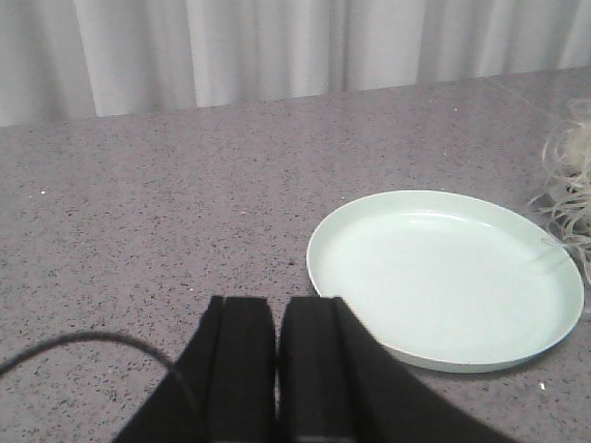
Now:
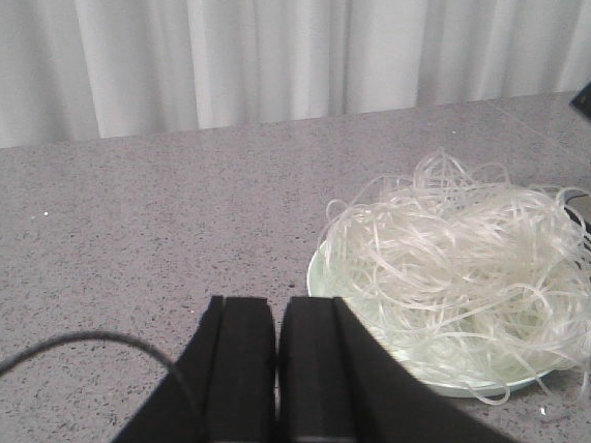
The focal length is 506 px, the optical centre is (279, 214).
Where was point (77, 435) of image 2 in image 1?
[77, 411]
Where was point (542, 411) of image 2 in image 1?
[542, 386]
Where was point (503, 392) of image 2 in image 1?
[503, 368]
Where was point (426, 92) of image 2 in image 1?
[428, 69]
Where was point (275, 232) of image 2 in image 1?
[275, 210]
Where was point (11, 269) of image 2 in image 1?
[9, 248]
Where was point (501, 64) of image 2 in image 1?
[504, 40]
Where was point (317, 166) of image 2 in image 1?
[316, 144]
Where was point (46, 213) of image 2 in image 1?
[43, 192]
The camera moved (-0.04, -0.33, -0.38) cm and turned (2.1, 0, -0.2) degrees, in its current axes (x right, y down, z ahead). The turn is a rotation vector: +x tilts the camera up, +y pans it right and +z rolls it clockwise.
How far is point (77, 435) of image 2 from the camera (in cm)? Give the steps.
In image 1: (77, 411)
Lens distortion: small
Without the rotation = (77, 411) rotated by (-2.1, 0, 0.2) degrees = (73, 432)
Disparity in x = 73 − 77 = -4 px, too small to triangulate
Depth ≈ 29.2 cm
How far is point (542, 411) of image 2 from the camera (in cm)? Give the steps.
In image 1: (542, 386)
Lens distortion: small
Without the rotation = (542, 386) rotated by (-2.1, 0, 0.2) degrees = (545, 408)
Disparity in x = 545 − 542 = 3 px, too small to triangulate
Depth ≈ 29.7 cm
